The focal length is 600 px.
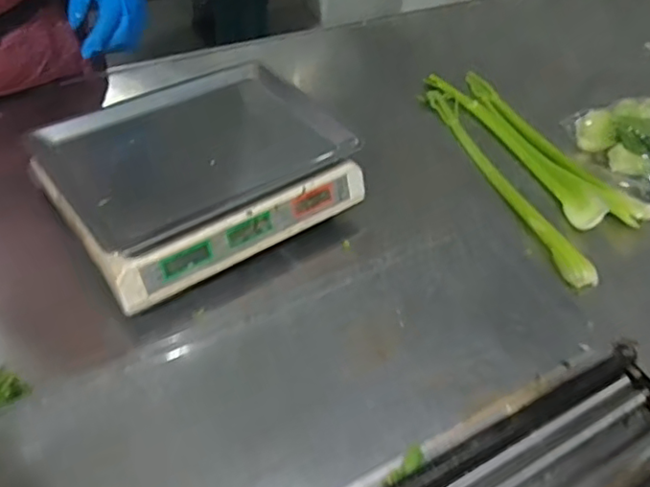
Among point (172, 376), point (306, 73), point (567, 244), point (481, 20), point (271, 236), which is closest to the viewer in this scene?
point (172, 376)

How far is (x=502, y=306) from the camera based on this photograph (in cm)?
50.2

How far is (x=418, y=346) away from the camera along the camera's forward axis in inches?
18.42

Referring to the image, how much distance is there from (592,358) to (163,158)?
508mm

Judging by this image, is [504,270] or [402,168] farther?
[402,168]

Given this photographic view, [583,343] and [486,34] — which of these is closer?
[583,343]

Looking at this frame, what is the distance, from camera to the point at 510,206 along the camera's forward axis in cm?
83.4

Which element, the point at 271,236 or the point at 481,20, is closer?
the point at 271,236

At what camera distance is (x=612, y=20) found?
1.195 meters

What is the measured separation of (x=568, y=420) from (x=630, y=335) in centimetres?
32.5

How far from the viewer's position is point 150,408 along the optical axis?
407 millimetres

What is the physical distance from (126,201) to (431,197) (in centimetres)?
42.3

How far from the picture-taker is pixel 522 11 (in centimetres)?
128.5

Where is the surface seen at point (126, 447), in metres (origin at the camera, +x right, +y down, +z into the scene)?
(-0.129, 0.132, 0.388)

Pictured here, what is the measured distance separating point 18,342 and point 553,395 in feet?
1.742

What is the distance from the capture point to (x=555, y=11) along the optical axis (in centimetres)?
125.1

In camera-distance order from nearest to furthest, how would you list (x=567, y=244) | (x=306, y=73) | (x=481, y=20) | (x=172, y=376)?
(x=172, y=376) < (x=567, y=244) < (x=306, y=73) < (x=481, y=20)

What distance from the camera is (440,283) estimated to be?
50.6cm

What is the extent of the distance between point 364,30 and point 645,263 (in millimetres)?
643

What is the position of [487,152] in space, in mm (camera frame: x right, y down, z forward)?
(251, -140, 923)

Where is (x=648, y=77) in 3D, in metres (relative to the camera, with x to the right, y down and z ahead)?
(0.665, -0.342, 1.228)

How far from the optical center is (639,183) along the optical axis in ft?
2.876

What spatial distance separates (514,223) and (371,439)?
1.604 ft
